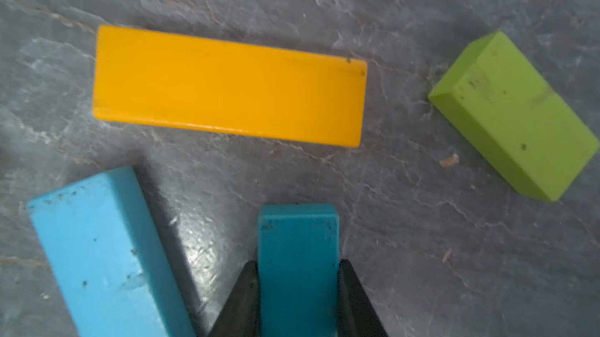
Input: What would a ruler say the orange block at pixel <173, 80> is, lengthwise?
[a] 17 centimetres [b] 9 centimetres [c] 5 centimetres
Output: b
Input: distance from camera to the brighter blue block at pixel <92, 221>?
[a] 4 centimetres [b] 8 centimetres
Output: b
